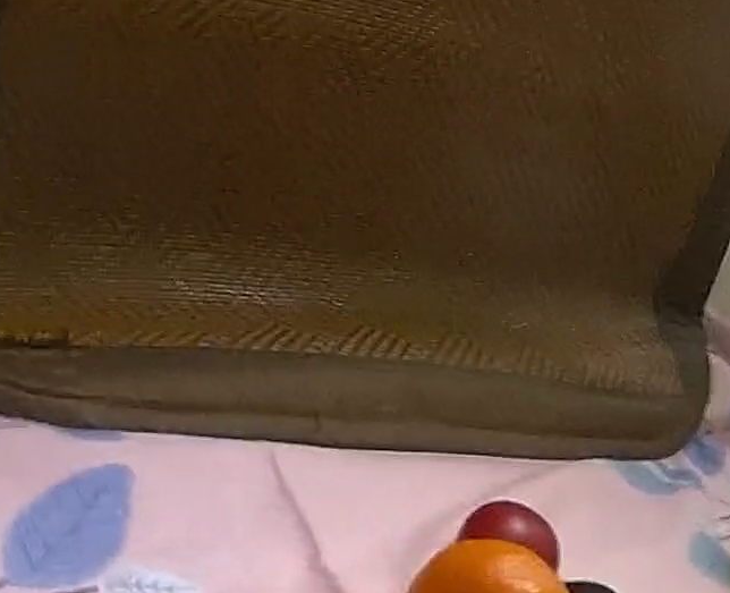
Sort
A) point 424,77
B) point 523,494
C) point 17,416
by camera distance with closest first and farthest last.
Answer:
point 17,416 < point 523,494 < point 424,77

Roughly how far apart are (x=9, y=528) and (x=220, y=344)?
0.125 meters

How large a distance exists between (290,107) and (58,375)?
0.130 metres

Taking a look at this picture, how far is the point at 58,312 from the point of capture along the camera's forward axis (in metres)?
0.292

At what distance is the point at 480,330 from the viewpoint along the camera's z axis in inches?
14.65

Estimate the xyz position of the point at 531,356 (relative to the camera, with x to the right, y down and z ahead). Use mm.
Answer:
(74, 26, 375)

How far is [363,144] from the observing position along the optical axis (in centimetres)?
33.0

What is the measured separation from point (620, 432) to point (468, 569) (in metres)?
0.211

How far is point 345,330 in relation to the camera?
1.101 feet

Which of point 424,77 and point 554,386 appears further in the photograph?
point 554,386

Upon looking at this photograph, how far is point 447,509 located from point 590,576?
0.168ft

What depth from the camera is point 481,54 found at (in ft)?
1.081

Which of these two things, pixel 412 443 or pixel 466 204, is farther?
pixel 466 204

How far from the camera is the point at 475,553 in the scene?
0.585 feet

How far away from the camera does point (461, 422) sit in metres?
0.319

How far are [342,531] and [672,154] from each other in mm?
258

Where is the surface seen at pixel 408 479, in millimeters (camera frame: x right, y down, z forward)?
(14, 60, 272)

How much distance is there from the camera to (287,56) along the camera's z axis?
305 mm

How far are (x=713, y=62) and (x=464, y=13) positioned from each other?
136mm

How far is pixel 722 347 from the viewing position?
1.500 feet

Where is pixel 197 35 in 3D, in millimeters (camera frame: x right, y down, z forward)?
(-60, -95, 290)

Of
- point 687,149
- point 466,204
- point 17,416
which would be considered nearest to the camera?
point 17,416

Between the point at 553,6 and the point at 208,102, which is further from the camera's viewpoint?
the point at 553,6
